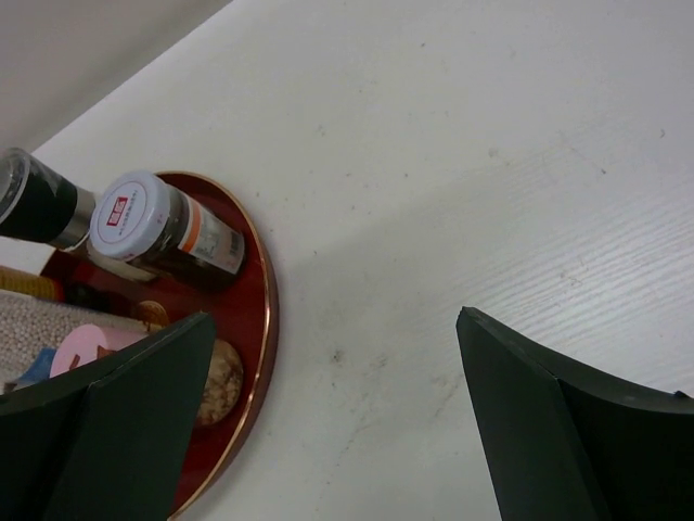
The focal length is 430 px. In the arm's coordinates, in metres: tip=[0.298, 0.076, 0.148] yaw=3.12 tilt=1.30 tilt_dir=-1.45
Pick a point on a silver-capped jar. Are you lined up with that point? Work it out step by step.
Silver-capped jar: pixel (163, 228)
Spot straight below the gripper: (437, 369)
Gap right in the picture ≈ -0.143 m
Gap up in the picture ≈ 0.086 m
Picture right, in the arm's axes = (cos(yaw), sin(yaw)) = (cos(3.12), sin(3.12)) = (-1.000, 0.022)
Picture up, in the arm's axes = (-sin(yaw), cos(yaw)) = (-0.022, -1.000)
Move = gap right × picture right + gap up × picture up = -0.143 × (-1.000, 0.022) + 0.086 × (-0.022, -1.000) = (0.141, -0.089) m
New position = tip + move = (0.298, 0.076) + (0.141, -0.089) = (0.439, -0.013) m
Length of the move = √(0.141² + (-0.089)²) = 0.167 m
Lined up (within 0.02 m)? 0.167 ≥ 0.02, so no
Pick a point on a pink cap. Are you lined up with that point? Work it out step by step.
Pink cap: pixel (82, 348)
Spot straight below the gripper: (437, 369)
Gap right in the picture ≈ -0.164 m
Gap up in the picture ≈ 0.007 m
Picture right, in the arm's axes = (cos(yaw), sin(yaw)) = (cos(3.12), sin(3.12)) = (-1.000, 0.022)
Picture up, in the arm's axes = (-sin(yaw), cos(yaw)) = (-0.022, -1.000)
Move = gap right × picture right + gap up × picture up = -0.164 × (-1.000, 0.022) + 0.007 × (-0.022, -1.000) = (0.164, -0.011) m
New position = tip + move = (0.298, 0.076) + (0.164, -0.011) = (0.462, 0.065) m
Length of the move = √(0.164² + (-0.011)²) = 0.164 m
Lined up (within 0.02 m)? 0.164 ≥ 0.02, so no
